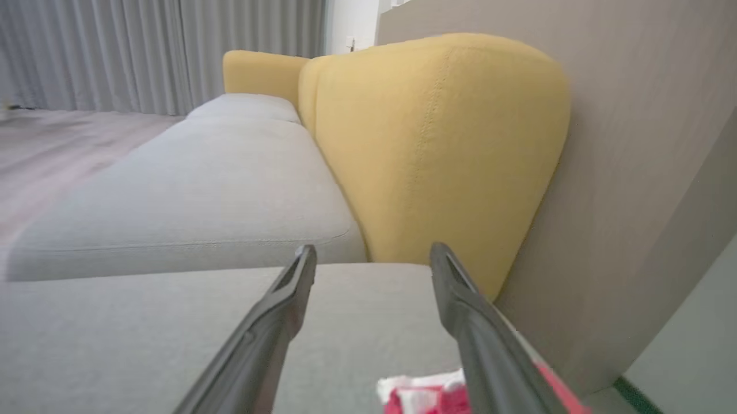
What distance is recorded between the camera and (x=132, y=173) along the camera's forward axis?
565 millimetres

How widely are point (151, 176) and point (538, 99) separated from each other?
0.71m

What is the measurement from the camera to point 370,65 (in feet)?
2.09

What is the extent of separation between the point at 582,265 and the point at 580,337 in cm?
13.4

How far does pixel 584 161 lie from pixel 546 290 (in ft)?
0.82

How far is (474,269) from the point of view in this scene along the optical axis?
0.57m

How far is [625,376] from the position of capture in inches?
24.52

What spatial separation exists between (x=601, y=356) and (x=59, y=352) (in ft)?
2.56

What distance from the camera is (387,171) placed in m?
0.51

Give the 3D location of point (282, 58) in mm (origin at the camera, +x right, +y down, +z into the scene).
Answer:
(-713, -1414, 2308)

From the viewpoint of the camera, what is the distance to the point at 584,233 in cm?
47.8

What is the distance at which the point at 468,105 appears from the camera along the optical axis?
1.337 feet

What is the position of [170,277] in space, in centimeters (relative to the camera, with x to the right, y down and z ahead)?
(-22.3, 5.4, 31.4)

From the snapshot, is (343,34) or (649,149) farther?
(343,34)

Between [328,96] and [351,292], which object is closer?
[351,292]

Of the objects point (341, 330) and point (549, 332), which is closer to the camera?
point (341, 330)

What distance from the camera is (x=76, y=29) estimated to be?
2420 millimetres
